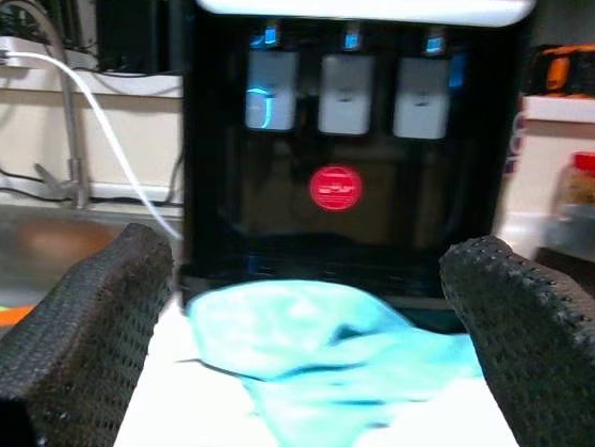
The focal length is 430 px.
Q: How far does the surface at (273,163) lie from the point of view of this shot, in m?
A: It's roughly 0.381m from the lens.
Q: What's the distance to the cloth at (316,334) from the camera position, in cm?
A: The camera is 31.6cm from the cloth at (316,334).
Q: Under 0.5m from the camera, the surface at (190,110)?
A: yes
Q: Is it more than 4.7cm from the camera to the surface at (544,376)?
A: yes
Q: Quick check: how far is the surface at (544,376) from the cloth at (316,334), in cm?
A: roughly 25.2cm
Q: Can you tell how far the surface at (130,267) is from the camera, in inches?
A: I'd estimate 3.1in.
